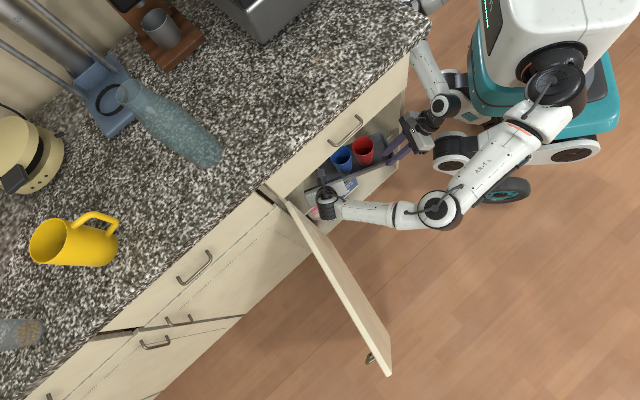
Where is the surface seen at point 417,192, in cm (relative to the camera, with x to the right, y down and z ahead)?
(46.0, -3.5, 143.1)

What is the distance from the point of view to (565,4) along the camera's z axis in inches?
21.72

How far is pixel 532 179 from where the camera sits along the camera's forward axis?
1341 mm

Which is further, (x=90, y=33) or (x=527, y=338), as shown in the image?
(x=527, y=338)

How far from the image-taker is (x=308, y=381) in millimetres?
1294

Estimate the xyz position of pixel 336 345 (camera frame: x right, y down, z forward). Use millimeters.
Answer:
(71, 630, 1312)

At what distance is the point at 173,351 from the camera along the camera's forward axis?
1.046 meters

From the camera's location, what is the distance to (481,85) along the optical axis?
79.4 centimetres

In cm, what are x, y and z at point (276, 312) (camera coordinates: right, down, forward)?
(-20.2, 52.2, 140.7)

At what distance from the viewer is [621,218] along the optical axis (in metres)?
1.227

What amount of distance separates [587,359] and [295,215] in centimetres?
123.3

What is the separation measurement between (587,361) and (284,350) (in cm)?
117.1

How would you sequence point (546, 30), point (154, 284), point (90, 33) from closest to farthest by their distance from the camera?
point (546, 30), point (154, 284), point (90, 33)

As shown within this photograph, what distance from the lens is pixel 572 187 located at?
129.8cm

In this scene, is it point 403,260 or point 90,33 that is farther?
point 403,260

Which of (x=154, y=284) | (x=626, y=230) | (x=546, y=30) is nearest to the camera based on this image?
(x=546, y=30)

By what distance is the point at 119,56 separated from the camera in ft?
2.602

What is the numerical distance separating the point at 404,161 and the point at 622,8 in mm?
979

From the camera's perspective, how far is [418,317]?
4.190 feet

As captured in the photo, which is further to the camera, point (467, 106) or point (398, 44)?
point (467, 106)

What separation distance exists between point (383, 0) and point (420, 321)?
3.804ft

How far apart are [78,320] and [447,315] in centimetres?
122.5

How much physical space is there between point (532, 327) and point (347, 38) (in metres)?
1.261
